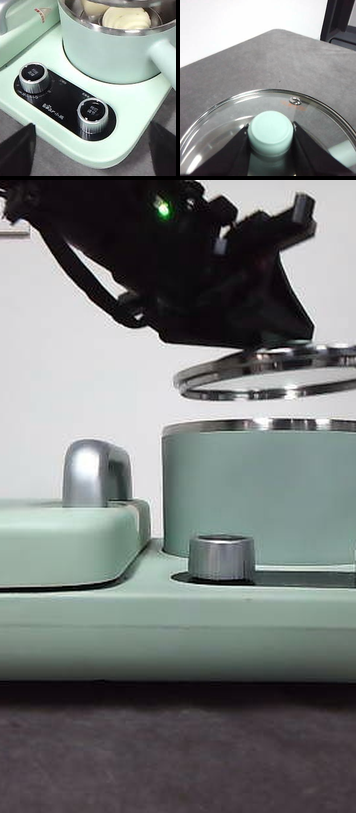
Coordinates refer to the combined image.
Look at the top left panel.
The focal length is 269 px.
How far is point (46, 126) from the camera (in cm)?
28.5
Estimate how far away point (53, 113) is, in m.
0.295
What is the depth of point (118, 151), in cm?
26.9
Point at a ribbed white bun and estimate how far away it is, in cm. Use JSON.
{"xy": [128, 18], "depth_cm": 30.5}
